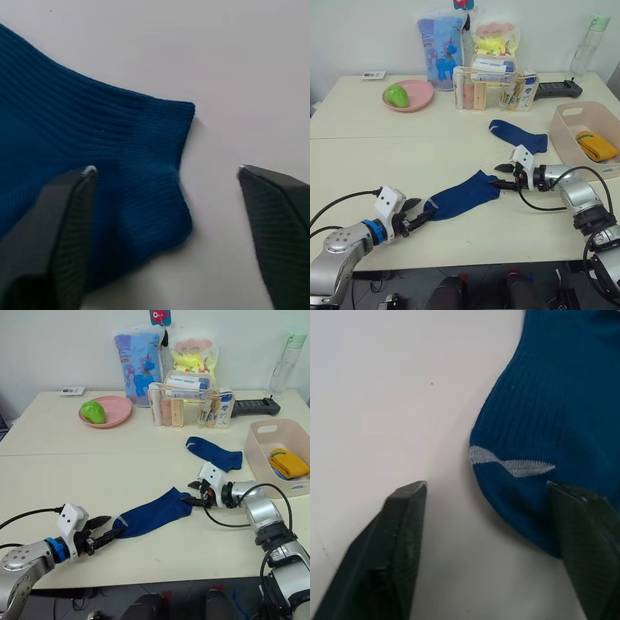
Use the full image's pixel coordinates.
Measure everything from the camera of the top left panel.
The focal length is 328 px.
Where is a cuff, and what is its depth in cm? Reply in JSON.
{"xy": [159, 143], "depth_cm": 13.0}
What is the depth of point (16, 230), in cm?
6.6
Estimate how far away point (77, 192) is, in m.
0.081
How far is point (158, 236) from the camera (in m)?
0.104
